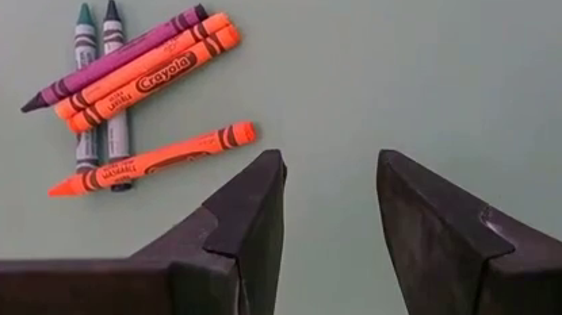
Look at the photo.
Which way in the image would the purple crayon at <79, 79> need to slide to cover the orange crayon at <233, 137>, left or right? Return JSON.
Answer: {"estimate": "right"}
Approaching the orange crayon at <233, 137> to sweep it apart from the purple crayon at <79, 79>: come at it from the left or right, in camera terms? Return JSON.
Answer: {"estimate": "left"}
